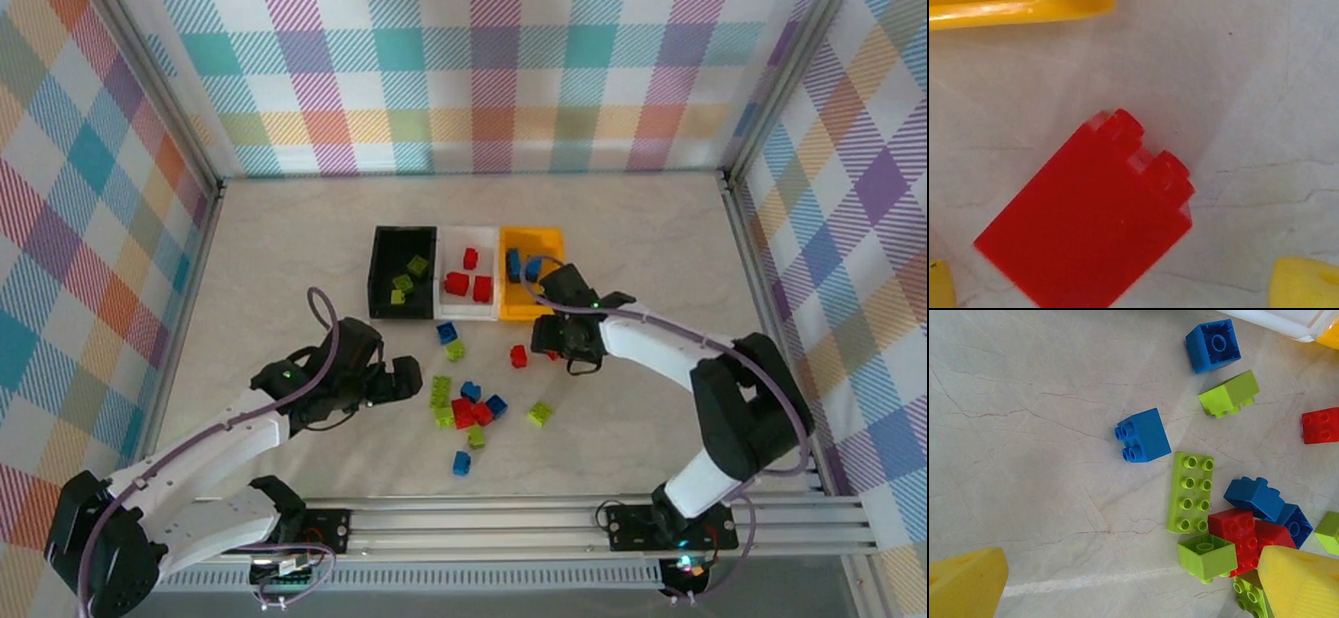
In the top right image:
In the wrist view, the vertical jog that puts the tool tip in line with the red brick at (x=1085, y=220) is 0.9 centimeters up.
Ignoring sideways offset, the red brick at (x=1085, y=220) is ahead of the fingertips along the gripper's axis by 0.9 centimeters.
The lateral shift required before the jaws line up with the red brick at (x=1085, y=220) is 0.5 centimeters to the left.
